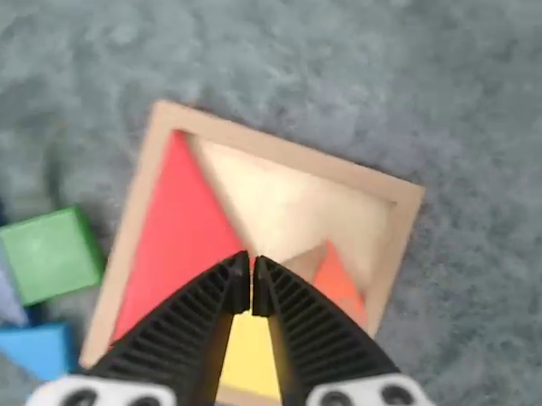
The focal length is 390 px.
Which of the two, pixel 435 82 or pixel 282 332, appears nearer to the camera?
pixel 282 332

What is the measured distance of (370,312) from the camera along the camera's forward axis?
17.8 centimetres

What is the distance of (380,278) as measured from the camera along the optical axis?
6.99 inches

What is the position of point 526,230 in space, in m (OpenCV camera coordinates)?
(0.121, 0.013, 0.186)

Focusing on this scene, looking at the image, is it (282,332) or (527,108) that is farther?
(527,108)

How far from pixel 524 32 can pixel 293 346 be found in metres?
0.182

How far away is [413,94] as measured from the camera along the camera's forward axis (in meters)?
0.179

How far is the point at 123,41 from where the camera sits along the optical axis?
0.555ft

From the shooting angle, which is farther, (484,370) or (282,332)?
(484,370)

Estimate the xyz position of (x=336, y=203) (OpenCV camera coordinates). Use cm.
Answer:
(3.0, 0.0, 17.9)

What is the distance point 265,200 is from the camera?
0.177m

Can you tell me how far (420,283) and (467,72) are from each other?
0.329 ft

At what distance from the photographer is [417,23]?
176 mm

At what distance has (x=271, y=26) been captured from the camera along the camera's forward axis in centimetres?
17.3

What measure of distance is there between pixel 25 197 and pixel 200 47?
0.102m

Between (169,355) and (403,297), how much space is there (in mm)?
134

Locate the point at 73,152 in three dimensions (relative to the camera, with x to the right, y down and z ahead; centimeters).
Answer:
(-8.7, -2.2, 17.1)

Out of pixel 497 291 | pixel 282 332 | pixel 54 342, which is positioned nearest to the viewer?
pixel 282 332

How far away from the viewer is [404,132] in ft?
0.589

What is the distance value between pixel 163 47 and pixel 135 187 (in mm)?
63

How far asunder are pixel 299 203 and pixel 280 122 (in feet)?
0.124

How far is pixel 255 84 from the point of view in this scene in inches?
6.86

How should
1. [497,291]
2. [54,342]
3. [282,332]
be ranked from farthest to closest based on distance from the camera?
[497,291], [54,342], [282,332]
